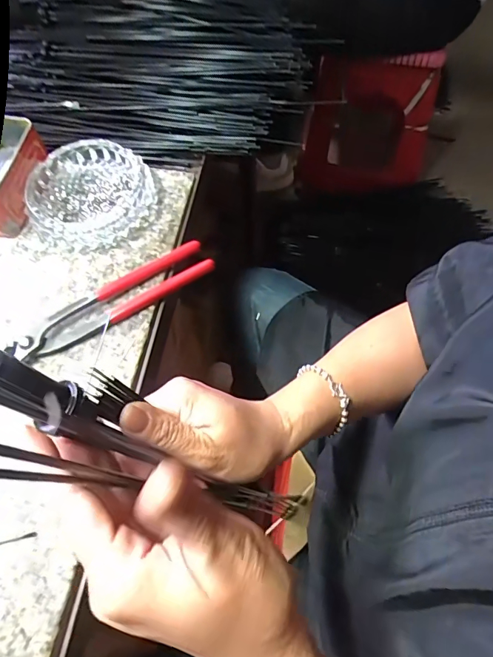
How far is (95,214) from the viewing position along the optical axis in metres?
0.419

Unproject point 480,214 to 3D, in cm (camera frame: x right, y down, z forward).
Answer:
(75.1, -36.8, 133.4)

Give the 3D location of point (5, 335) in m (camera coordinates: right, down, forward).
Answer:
(-0.217, 0.006, 0.374)

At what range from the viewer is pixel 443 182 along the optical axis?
1.388m

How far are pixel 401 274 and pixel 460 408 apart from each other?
3.283 feet

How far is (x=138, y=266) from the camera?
401 mm

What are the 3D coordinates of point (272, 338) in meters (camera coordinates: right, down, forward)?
(0.034, 0.013, 0.541)

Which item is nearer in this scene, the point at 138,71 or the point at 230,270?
the point at 138,71

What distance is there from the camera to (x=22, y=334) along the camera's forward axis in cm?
36.8

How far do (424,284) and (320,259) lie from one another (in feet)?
3.004

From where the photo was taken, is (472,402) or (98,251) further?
(98,251)

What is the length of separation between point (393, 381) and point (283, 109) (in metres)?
0.350

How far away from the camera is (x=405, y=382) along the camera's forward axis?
12.37 inches

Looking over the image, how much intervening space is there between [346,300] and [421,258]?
0.261m

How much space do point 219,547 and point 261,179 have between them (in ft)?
3.974

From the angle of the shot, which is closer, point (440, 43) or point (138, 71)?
point (138, 71)

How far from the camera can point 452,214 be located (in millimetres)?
1327

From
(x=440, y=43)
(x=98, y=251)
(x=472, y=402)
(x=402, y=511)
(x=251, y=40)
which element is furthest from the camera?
(x=440, y=43)

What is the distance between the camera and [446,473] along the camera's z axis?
25.6cm

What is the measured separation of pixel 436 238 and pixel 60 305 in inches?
48.54

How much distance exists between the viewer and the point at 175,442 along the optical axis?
22.2 cm

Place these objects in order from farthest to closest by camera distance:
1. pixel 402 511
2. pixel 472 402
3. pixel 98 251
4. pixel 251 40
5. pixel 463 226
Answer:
pixel 463 226, pixel 251 40, pixel 98 251, pixel 402 511, pixel 472 402

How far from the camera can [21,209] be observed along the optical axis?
41.8cm
